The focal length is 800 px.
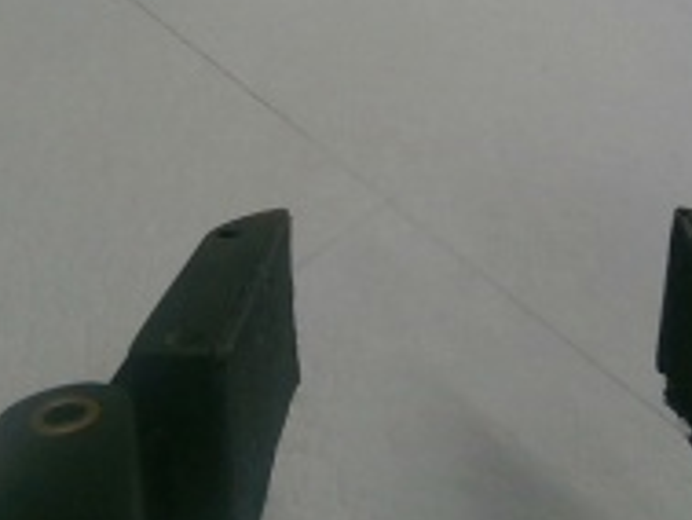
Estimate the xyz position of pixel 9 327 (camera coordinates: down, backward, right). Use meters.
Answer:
(0.013, -0.166, -0.067)

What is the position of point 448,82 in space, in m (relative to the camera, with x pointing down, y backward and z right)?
(-0.046, -0.202, 0.027)

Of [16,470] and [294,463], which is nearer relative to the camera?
[16,470]

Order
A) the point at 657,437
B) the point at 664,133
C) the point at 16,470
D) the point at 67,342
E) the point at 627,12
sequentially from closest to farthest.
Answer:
the point at 16,470
the point at 657,437
the point at 67,342
the point at 664,133
the point at 627,12

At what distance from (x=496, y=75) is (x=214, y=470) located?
15.3cm

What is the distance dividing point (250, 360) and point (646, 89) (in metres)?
0.152

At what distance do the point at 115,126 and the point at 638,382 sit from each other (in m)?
0.136

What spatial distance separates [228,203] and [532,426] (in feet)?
0.273

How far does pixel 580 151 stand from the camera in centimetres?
18.5

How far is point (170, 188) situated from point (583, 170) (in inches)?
3.77

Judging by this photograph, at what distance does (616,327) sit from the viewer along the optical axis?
0.155 m

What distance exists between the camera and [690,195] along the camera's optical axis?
17.4 centimetres

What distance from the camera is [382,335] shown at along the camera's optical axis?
0.519 ft

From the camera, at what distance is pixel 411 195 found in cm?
18.0

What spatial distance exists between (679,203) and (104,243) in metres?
0.128

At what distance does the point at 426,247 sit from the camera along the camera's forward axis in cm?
17.1

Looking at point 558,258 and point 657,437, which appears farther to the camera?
point 558,258

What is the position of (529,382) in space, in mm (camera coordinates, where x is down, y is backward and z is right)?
(23, -150, 35)

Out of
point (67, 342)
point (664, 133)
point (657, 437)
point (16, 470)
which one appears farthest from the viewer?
point (664, 133)

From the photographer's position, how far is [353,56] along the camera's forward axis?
21.0 cm

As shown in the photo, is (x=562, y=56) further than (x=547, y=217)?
Yes

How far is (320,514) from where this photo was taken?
0.138 m

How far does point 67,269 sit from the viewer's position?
0.174 meters
